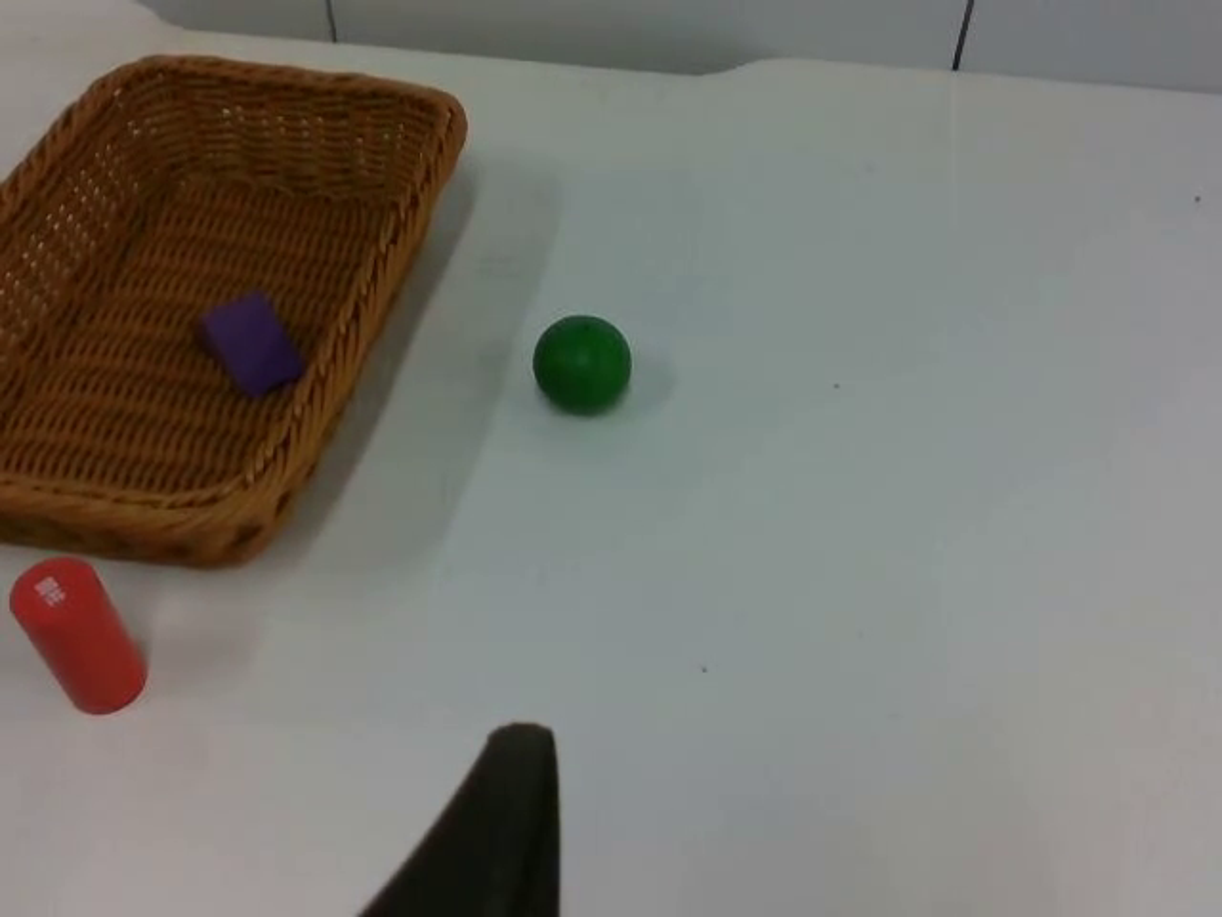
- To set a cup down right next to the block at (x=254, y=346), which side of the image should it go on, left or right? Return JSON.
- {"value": "left"}
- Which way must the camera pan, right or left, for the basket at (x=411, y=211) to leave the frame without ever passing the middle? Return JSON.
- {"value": "right"}
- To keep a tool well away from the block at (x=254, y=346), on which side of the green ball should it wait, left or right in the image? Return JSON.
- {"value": "right"}
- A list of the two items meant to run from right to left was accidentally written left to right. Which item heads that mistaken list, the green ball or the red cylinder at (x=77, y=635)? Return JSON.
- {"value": "the red cylinder"}
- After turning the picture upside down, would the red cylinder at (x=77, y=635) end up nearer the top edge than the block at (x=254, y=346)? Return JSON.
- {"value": "yes"}
